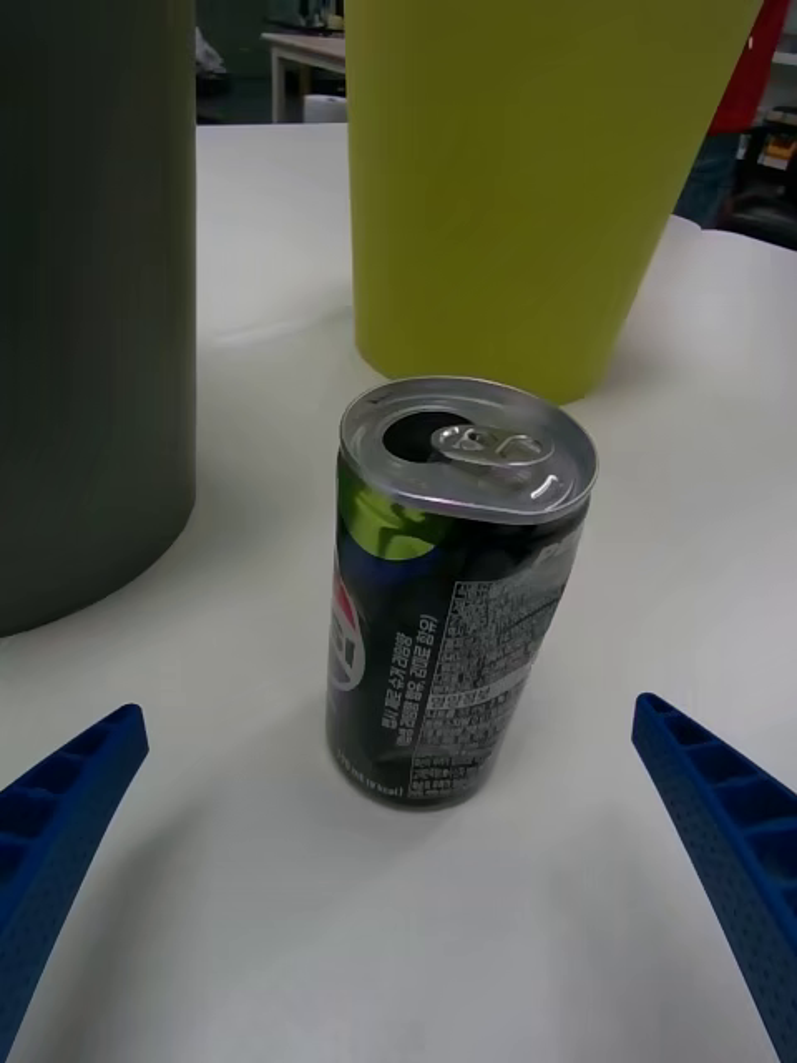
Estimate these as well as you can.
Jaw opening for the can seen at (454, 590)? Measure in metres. 0.049 m
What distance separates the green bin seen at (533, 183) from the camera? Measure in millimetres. 277 mm
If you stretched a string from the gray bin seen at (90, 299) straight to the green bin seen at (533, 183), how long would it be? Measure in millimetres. 199 mm
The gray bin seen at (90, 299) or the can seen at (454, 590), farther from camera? the gray bin
